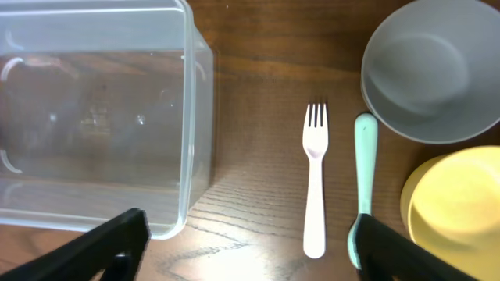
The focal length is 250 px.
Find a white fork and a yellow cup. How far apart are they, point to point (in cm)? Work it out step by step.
White fork: at (315, 136), depth ≈ 26.4 cm
Yellow cup: at (450, 195), depth ≈ 24.7 cm
Difference across the image ≈ 14.2 cm
Depth difference = 26.4 − 24.7 = 1.7 cm
Total distance = √(difference across the image² + depth difference²) = √(14.2² + 1.7²) = 14.3 cm
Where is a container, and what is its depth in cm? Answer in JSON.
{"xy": [106, 61], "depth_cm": 30.1}
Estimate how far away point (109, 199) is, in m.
0.304
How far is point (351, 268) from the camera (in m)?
0.265
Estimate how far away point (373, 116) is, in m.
0.255
